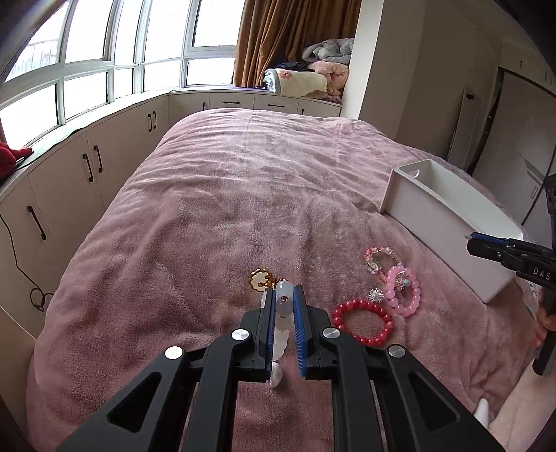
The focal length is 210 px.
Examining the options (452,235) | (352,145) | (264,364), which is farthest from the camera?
(352,145)

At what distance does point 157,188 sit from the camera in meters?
0.318

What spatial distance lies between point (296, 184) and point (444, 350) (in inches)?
14.32

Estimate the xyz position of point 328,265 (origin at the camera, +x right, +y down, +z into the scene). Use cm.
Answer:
(6.1, 3.2, 26.4)

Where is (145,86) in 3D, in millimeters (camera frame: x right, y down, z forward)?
(-1496, -1702, 1547)

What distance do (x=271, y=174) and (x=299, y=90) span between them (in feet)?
4.765

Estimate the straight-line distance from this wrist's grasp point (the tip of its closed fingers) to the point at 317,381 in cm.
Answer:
10.3

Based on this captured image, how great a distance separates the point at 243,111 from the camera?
27.40 inches

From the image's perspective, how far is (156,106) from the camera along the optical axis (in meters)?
1.106

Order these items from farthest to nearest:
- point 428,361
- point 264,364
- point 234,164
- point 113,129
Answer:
point 113,129, point 234,164, point 428,361, point 264,364

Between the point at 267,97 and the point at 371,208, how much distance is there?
1514 millimetres

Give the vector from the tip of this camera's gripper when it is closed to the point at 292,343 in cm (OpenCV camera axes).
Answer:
(1.1, 6.3, 5.5)

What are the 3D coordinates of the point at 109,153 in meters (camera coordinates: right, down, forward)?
(-0.806, -0.411, 0.707)

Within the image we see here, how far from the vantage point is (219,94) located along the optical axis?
52.96 inches

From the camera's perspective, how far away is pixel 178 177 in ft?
1.107

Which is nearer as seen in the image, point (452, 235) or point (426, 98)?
point (452, 235)

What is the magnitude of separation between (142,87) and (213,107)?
3.833 feet

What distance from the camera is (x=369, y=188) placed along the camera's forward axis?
0.428 m

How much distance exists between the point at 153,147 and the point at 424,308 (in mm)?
1631

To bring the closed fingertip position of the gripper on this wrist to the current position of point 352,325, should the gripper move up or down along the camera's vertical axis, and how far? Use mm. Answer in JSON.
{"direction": "down", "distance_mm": 58}

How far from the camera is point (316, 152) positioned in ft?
1.659

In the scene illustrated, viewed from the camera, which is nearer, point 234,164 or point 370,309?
point 370,309

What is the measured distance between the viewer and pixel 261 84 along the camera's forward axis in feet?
5.282

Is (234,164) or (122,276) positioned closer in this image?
(122,276)

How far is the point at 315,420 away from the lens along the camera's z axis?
13.4 centimetres

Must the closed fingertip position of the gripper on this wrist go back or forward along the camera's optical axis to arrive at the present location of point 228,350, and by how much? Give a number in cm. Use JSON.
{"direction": "back", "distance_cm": 6.8}

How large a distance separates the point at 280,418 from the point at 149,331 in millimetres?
142
